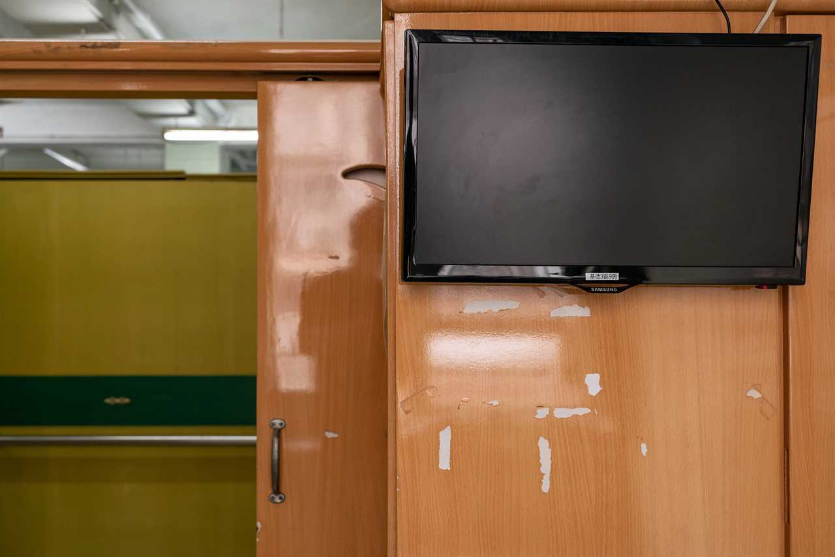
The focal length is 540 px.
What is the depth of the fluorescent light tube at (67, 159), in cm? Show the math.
Opposite edges: (45, 147), (86, 171)
Real span ~ 42.2 cm
Span in pixels = sqrt((86 - 45)**2 + (171 - 147)**2) = 48 px
Depth = focal length * real span / span in pixels = 540 * 42.2 / 48 = 474.8 cm
